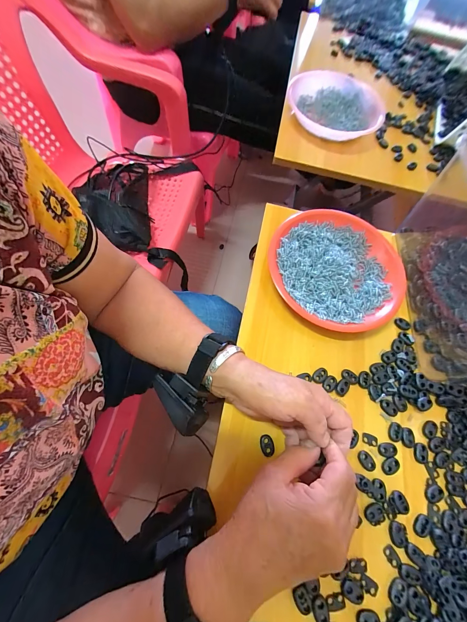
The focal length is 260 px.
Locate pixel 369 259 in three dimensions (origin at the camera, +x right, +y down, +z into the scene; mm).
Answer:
(209, -80, 392)

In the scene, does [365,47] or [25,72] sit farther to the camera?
[365,47]

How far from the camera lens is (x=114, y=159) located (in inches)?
25.35

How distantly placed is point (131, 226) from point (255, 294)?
0.356m

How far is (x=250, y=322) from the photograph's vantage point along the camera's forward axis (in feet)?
1.181

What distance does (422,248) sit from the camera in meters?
0.405

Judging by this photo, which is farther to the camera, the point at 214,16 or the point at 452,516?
the point at 214,16

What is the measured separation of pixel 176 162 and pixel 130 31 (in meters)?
0.250

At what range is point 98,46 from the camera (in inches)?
22.05

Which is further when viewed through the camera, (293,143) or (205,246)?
(205,246)

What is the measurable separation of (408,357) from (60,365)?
0.401 m

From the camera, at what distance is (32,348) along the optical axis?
7.59 inches

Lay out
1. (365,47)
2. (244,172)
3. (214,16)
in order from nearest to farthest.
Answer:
(214,16)
(365,47)
(244,172)

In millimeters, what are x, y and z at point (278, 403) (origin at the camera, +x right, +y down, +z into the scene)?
(40, 82, 228)

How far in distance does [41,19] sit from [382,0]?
816mm

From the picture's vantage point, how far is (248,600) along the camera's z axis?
0.606 ft

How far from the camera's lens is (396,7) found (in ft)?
2.290

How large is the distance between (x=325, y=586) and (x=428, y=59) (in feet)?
3.374

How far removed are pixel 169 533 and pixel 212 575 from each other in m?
0.055

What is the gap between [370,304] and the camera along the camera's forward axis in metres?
0.355

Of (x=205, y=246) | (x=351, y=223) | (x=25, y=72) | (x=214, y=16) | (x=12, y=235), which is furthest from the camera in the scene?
(x=205, y=246)

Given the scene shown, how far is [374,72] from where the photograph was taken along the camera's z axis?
60.4cm

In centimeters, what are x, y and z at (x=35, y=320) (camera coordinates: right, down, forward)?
(-15.1, 0.7, 19.5)
